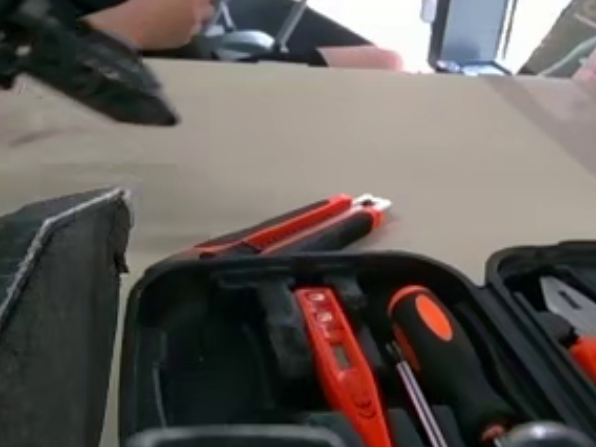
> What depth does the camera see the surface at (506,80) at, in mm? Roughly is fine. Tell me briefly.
727 millimeters.
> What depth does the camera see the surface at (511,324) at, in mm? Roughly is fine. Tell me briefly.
330 millimeters.
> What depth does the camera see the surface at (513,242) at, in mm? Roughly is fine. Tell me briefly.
445 millimeters.
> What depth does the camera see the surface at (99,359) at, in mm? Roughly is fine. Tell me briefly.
92 millimeters.
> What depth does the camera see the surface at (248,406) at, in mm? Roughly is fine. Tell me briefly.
300 millimeters.
